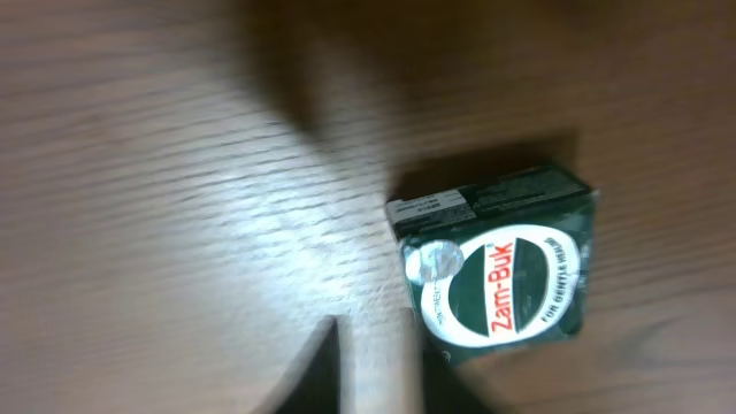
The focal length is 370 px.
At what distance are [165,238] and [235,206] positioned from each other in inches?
1.04

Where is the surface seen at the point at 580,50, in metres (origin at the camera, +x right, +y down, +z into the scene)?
(0.064, -0.046, 0.110)

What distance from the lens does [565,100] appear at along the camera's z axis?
11.8 cm

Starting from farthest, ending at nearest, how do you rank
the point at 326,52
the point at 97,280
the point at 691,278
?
1. the point at 691,278
2. the point at 97,280
3. the point at 326,52

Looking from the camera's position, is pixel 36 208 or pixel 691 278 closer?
pixel 36 208

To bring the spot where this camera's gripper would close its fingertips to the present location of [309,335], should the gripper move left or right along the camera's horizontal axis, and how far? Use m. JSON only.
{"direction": "left", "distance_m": 0.022}

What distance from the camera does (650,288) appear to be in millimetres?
171

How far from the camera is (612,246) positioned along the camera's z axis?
0.154 m

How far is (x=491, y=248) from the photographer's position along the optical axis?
11.2cm

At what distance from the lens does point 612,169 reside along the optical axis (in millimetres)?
134

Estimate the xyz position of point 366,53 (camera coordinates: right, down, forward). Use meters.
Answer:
(0.000, -0.042, 0.103)

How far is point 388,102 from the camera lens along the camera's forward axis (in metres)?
0.110

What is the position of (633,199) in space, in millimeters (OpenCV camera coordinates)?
(104, -2, 143)

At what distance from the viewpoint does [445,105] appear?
11.3 centimetres

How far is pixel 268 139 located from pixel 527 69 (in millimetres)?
80

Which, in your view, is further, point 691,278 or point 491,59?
point 691,278

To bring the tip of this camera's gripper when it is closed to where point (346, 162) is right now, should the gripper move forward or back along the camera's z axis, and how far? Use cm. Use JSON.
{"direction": "forward", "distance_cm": 2.3}

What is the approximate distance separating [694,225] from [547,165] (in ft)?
0.271

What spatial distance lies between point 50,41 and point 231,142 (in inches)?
1.87

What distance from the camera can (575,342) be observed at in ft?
0.602

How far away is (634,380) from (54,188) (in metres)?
0.284

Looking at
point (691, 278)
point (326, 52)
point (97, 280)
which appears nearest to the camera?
point (326, 52)

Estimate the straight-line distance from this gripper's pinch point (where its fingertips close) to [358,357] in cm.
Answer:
7.8

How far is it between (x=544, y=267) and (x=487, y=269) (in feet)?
0.066

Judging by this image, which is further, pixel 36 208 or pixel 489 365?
pixel 489 365

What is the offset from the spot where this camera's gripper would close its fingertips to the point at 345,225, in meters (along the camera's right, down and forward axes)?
(-0.006, -0.028, 0.035)

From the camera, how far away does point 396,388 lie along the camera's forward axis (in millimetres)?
180
